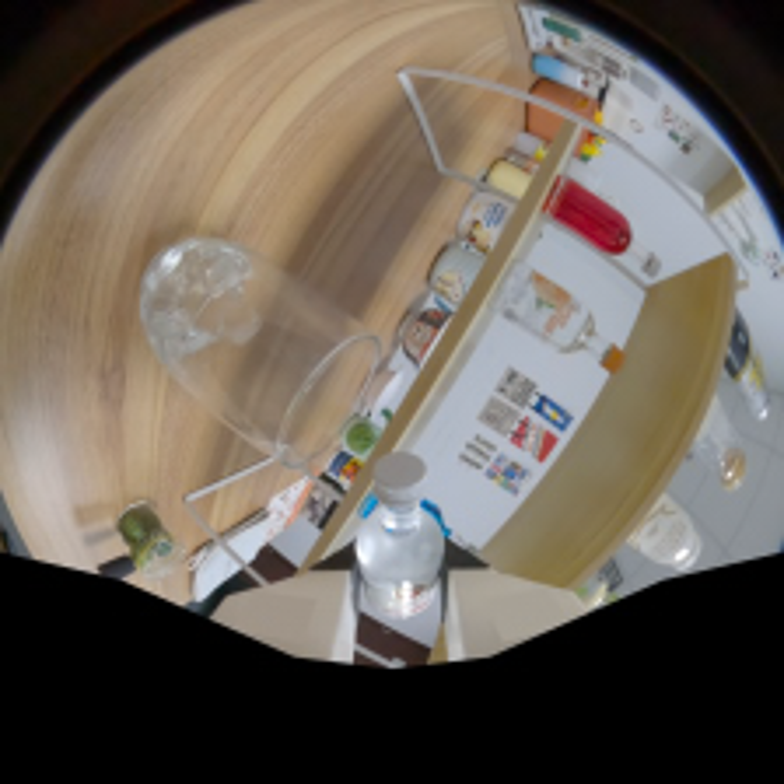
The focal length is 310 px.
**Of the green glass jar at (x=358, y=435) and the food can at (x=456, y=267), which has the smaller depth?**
the food can

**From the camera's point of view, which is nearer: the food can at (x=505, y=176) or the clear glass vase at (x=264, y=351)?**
the clear glass vase

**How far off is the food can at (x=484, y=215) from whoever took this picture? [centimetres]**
47.3 cm

